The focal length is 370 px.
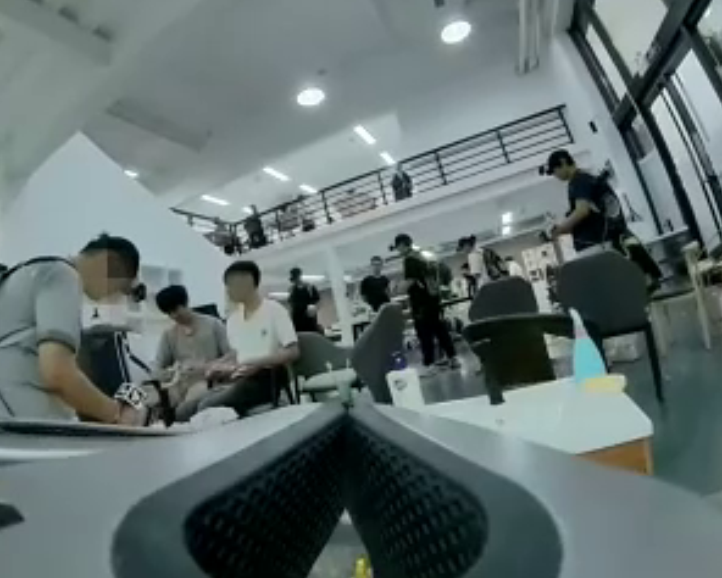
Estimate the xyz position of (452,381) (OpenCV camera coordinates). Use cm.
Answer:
(85.8, 88.7, 344.2)

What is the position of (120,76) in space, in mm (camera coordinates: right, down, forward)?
(-1382, -1163, 1637)

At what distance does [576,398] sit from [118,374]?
2.796 meters

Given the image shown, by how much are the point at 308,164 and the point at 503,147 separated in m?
4.125

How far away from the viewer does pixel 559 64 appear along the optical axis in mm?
5175

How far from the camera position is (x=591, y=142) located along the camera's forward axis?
524.4 cm

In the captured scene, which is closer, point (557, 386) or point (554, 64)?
point (557, 386)

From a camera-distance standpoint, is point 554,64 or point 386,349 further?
point 554,64

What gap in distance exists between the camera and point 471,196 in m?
6.355

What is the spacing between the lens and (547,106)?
233.98 inches

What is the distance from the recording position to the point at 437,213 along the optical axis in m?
6.652

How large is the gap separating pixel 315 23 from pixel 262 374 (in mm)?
5631

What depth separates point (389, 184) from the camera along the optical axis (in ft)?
23.358

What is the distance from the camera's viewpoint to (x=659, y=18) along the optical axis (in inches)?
100.37

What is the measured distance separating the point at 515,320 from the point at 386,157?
21.723 feet

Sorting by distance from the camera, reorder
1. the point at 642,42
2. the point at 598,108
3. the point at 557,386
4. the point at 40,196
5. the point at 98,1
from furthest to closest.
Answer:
the point at 598,108 → the point at 642,42 → the point at 40,196 → the point at 98,1 → the point at 557,386

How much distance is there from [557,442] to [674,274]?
16.771 feet

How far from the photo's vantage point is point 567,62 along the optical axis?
4.843m

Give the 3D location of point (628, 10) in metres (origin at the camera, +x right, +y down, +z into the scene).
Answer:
(3.241, -3.154, 3.022)

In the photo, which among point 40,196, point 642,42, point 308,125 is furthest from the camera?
point 308,125

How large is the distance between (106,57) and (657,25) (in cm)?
499.0

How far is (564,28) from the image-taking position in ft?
15.458
